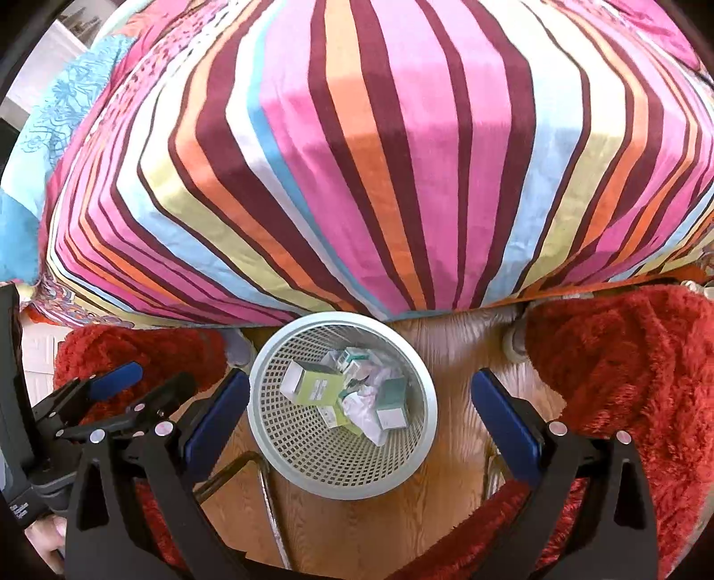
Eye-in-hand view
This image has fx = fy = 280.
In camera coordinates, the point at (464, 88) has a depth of nine centimetres.
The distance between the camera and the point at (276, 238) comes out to nineteen centimetres.
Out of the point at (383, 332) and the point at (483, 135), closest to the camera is the point at (483, 135).
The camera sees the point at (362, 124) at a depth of eleven centimetres.
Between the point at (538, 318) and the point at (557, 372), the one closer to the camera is the point at (557, 372).
